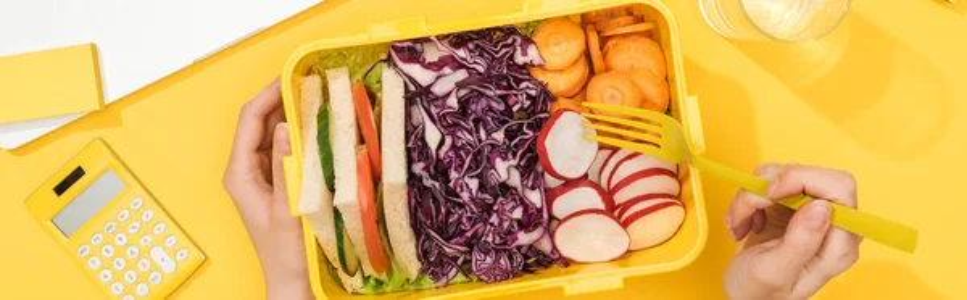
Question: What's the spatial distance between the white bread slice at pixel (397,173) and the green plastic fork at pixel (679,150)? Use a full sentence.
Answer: The segment joining the white bread slice at pixel (397,173) and the green plastic fork at pixel (679,150) has a length of 139 millimeters.

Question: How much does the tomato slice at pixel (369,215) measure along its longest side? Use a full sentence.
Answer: Physically, the tomato slice at pixel (369,215) is about 60 millimeters in length.

